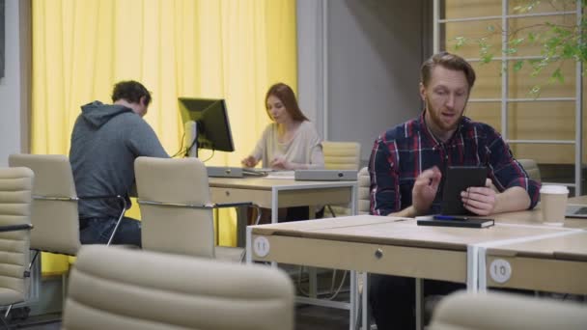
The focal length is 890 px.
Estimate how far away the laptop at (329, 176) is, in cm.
494.9
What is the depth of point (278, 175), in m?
5.340
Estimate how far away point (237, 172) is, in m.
5.125
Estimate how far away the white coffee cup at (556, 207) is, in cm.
279.5
